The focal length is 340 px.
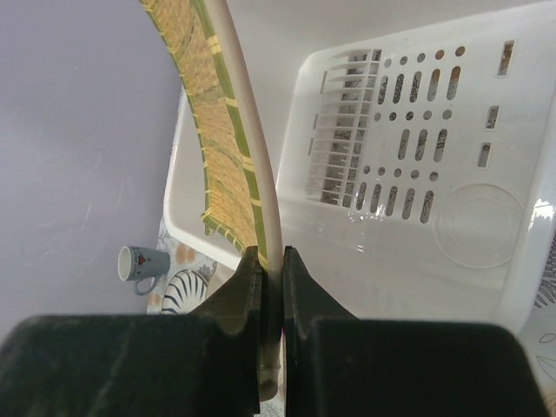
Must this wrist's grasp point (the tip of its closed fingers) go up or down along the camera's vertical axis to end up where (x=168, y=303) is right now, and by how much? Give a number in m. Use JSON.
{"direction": "down", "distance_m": 0.166}

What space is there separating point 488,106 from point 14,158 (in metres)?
0.74

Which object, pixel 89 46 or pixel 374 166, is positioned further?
pixel 89 46

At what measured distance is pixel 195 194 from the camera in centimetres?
37.8

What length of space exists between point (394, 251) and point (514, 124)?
0.14 metres

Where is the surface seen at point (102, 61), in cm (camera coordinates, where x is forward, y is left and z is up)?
(68.9, 35.8, 30.8)

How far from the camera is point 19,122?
61.3 cm

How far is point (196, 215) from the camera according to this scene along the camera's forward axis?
37.7cm

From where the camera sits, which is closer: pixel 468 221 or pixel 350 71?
pixel 468 221

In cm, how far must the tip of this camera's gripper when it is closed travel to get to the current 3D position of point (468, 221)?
21.1

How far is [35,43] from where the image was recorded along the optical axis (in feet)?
2.01

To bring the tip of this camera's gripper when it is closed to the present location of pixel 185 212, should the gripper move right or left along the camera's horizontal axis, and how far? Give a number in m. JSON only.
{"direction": "left", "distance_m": 0.100}

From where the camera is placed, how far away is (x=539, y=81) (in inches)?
10.12

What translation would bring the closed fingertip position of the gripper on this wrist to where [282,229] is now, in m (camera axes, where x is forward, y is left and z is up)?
(0.296, -0.007, -0.003)

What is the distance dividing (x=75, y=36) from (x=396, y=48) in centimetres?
62.0

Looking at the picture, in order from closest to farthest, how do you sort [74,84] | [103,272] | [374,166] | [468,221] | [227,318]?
1. [227,318]
2. [468,221]
3. [374,166]
4. [74,84]
5. [103,272]

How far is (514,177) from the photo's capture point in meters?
0.26

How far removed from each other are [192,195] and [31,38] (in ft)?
1.68

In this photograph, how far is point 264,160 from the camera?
0.347 ft

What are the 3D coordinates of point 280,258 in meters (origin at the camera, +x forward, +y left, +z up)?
(0.116, -0.001, -0.016)

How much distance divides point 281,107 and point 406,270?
0.26 meters

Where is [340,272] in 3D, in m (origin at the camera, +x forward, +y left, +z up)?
(0.370, -0.067, -0.065)

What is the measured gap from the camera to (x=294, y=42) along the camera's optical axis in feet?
1.37

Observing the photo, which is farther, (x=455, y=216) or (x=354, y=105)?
(x=354, y=105)

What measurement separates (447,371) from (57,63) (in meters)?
0.80

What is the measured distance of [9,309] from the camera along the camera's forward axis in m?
0.64

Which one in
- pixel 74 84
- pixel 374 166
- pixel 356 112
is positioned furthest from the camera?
pixel 74 84
